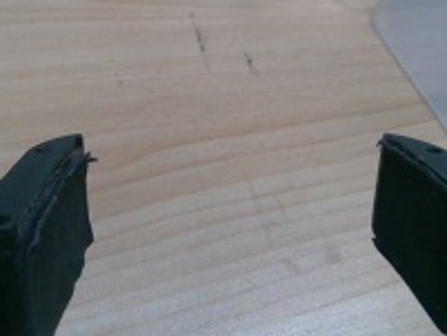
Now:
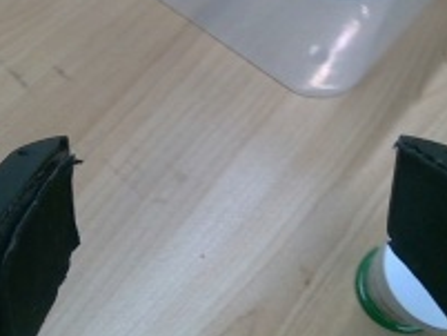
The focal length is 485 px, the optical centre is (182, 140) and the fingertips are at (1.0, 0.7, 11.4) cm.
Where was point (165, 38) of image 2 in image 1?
[386, 100]
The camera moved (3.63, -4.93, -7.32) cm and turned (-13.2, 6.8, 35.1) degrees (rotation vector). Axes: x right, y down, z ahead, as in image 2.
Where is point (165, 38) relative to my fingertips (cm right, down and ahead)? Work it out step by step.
Same point in image 1: (386, 100)
Lens distortion: small
Without the rotation = (386, 100) rotated by (13.2, -6.8, -35.1) degrees = (241, -106)
Shift in y = -106 - 38 = -144 px
Pixels from centre = -106 - 140 = -246 px
Depth = (focal length * move down - pixels from centre * move ahead) / shift = (485 * (-4.93) - (-246) * (-7.32)) / (-144) = (-2391.05 - 1800.72) / (-144) = -4191.77 / (-144) = 29.1 cm
Right of the camera = (x - centre x) * depth / focal length = (165 - 182) * 29.1 / 485 = -1.0 cm
Down from the camera = (y - centre y) * depth / focal length = (38 - 140) * 29.1 / 485 = -6.1 cm
From the fingertips = (right, down, depth) - fingertips = (-1.0, -6.1, 29.1) - (1.0, 0.7, 11.4) = (-2.0, -6.8, 17.7) cm
Between the fingers? no
